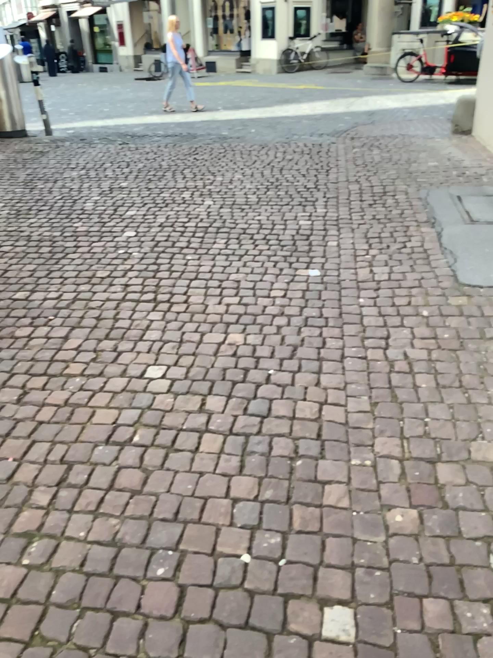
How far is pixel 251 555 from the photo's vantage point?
1.68 m

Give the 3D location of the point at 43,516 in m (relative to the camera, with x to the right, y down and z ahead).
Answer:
(-0.70, 0.68, 1.88)

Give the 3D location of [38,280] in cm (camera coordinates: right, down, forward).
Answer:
(-142, -29, 371)

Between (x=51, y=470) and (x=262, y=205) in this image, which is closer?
(x=51, y=470)

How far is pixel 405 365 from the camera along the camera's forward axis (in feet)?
8.37

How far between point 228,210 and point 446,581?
3676mm

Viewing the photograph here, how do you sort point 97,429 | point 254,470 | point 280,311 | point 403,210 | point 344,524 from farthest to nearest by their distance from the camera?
point 403,210 > point 280,311 > point 97,429 > point 254,470 > point 344,524

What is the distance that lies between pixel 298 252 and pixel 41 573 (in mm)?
2750

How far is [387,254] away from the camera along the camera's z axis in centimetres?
375

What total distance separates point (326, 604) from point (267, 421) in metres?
0.83

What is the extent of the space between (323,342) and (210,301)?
2.69 feet

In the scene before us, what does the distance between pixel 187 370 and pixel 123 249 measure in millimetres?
1789

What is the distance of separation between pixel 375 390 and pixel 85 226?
315 centimetres

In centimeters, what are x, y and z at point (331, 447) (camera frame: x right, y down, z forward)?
(33, 49, 210)

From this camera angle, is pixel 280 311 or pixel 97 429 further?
pixel 280 311

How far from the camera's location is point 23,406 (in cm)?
246

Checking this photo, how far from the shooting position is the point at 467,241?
12.3 feet

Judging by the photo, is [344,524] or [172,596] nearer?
[172,596]

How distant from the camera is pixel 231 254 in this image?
3900mm

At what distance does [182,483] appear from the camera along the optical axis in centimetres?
198

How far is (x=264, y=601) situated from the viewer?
1.55 meters

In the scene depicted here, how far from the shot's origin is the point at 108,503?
191 cm

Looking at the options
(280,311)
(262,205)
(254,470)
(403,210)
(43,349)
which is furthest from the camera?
(262,205)
